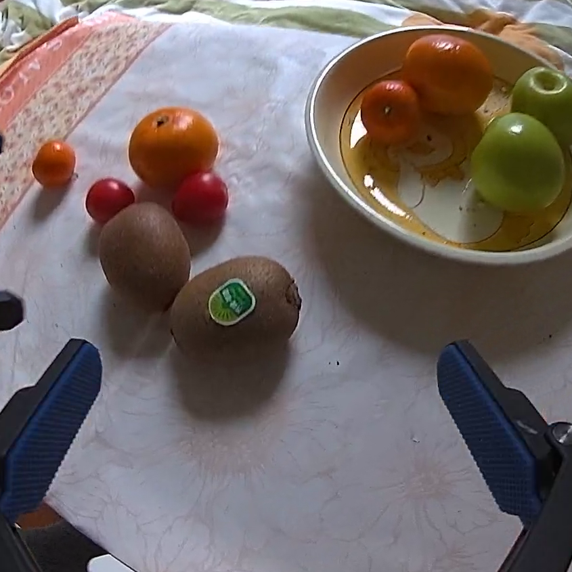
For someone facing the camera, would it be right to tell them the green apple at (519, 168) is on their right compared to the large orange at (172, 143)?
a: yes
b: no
b

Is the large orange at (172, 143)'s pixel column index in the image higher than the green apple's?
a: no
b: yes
a

